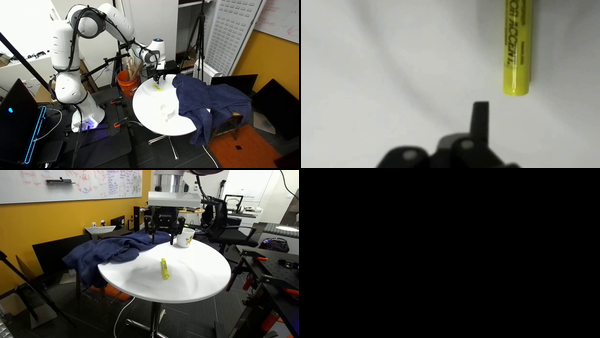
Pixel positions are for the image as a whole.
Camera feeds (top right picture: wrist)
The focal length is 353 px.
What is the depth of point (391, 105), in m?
0.257
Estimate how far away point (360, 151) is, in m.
0.273
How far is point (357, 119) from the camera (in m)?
0.262
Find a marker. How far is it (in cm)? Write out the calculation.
Pixel: (517, 13)
Edges: (504, 1), (532, 1)
Span in the image = 532 - 504 = 28 px
Actual span ≈ 1.7 cm
Depth = focal length * actual span / span in the image = 353 * 1.7 / 28 = 21.4 cm
